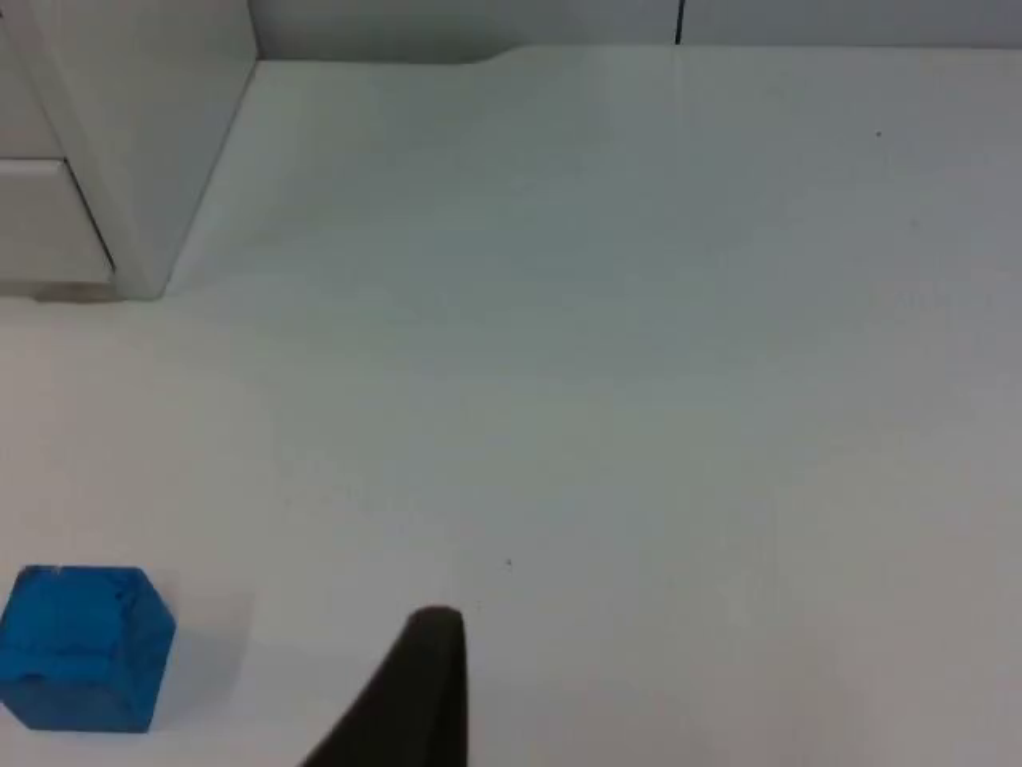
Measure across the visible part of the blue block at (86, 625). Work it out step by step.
Real size ≈ 6.7 cm
Endpoints: (85, 731), (88, 568)
Apparent size = √((88 − 85)² + (731 − 568)²) = 163 px
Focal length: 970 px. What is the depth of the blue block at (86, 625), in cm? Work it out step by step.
Distance = focal length × real size / apparent size = 970 × 6.7 / 163 = 39.9 cm
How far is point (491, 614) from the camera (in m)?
0.433
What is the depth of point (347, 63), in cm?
72.3
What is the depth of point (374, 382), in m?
0.522
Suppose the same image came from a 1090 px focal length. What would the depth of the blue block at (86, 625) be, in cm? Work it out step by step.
Distance = focal length × real size / apparent size = 1090 × 6.7 / 163 = 44.8 cm
